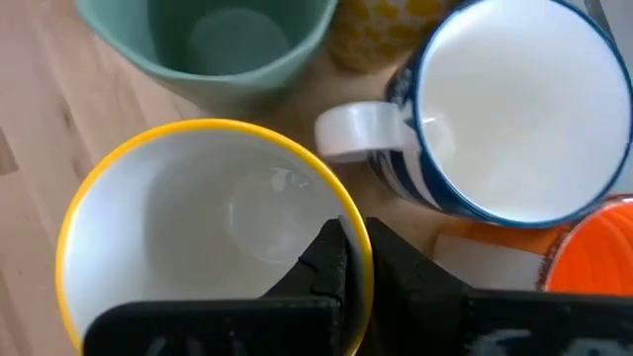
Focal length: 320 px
In this photo, of the surface at [375, 314] and the surface at [477, 164], the more distant one is the surface at [477, 164].
The z-distance from the camera to the surface at [549, 42] is 4 inches.
Of the surface at [468, 24] and the surface at [198, 48], the more remote from the camera is the surface at [198, 48].
